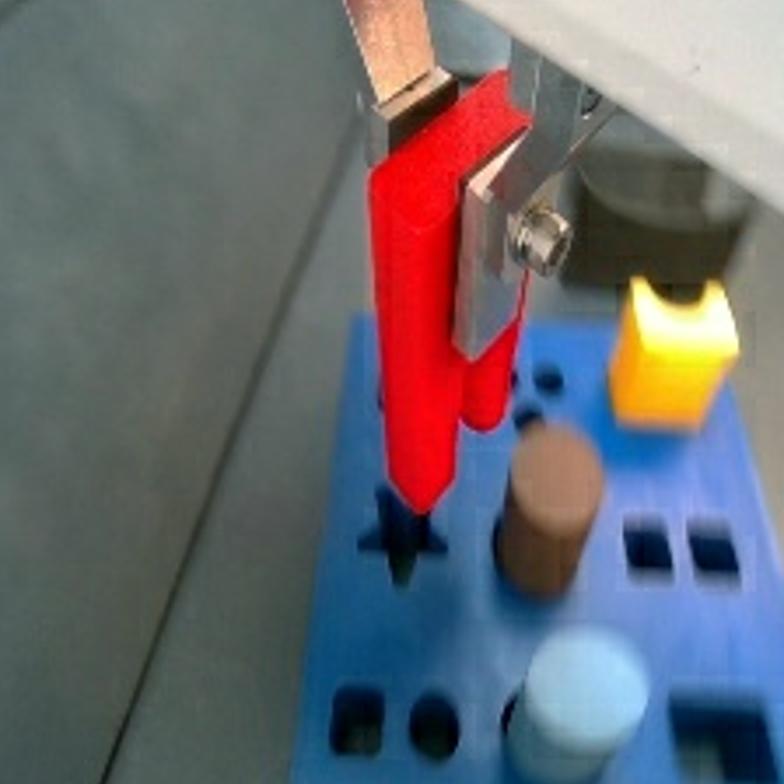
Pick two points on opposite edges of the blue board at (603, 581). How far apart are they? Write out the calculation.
Real size ≈ 22.3 cm
Edges: (320, 581), (782, 581)
Size in the image = 782 − 320 = 462 px
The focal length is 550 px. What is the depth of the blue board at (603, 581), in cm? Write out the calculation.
Depth = focal length × real size / size in the image = 550 × 22.3 / 462 = 26.5 cm
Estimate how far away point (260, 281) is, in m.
0.409
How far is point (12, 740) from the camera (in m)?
0.243
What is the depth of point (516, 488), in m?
0.231
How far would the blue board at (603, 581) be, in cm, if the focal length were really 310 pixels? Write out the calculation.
Depth = focal length × real size / size in the image = 310 × 22.3 / 462 = 15.0 cm
